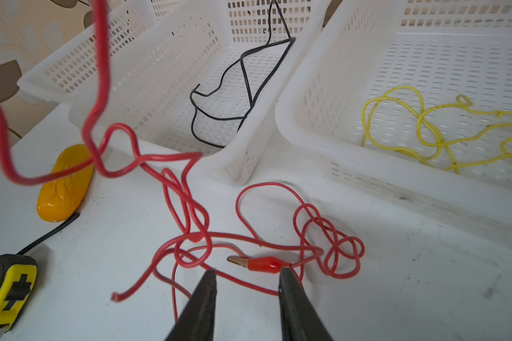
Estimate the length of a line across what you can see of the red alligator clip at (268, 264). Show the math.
Actual span: about 5.5 cm
Edges: (236, 264), (291, 265)
Apparent span = sqrt((291 - 236)^2 + (265 - 264)^2) = 55 px
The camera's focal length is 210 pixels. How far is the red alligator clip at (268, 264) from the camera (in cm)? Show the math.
Distance from the camera = focal length * actual span / apparent span = 210 * 5.5 / 55 = 21.0 cm
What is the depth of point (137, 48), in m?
0.316
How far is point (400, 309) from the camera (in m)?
0.163
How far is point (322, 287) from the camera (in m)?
0.185
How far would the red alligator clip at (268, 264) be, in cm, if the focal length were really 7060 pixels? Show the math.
Distance from the camera = focal length * actual span / apparent span = 7060 * 5.5 / 55 = 706.0 cm
